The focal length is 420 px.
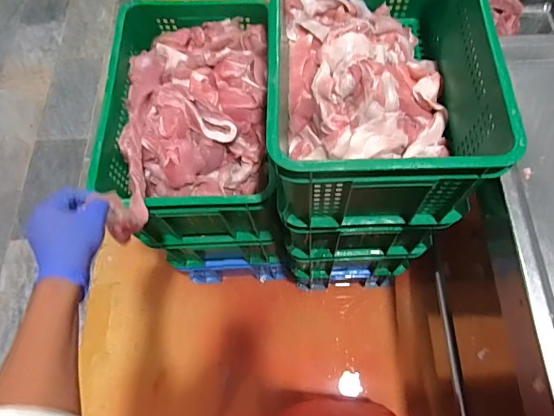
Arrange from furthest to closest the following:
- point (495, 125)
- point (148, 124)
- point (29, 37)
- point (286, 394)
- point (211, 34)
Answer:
1. point (29, 37)
2. point (286, 394)
3. point (211, 34)
4. point (148, 124)
5. point (495, 125)

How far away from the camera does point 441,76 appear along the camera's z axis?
0.794 metres

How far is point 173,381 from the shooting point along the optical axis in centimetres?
137.6

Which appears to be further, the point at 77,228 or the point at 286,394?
the point at 286,394

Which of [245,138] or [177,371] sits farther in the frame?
[177,371]

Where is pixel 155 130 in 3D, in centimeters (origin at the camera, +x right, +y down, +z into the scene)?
(-23.7, -15.5, 85.1)

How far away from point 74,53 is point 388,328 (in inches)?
65.23

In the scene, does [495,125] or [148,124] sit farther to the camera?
[148,124]

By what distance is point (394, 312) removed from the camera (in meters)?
1.402

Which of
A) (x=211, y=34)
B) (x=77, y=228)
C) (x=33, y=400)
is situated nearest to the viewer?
(x=33, y=400)

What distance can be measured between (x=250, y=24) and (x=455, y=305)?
1.104 metres

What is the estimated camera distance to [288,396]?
4.332ft

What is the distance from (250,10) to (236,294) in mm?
901

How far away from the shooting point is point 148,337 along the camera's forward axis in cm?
142.3

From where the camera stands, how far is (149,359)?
140.3 centimetres

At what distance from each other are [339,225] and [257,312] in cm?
76.7

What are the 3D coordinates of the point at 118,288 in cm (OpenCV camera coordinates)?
(-52.0, 26.4, 149.5)

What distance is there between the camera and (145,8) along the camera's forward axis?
970 millimetres

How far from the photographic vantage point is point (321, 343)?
1.388m

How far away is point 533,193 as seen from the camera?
0.673 meters

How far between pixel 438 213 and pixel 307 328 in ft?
2.623

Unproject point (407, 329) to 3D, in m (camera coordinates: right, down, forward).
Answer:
(0.432, 0.401, 1.377)

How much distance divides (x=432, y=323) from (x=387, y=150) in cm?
84.0
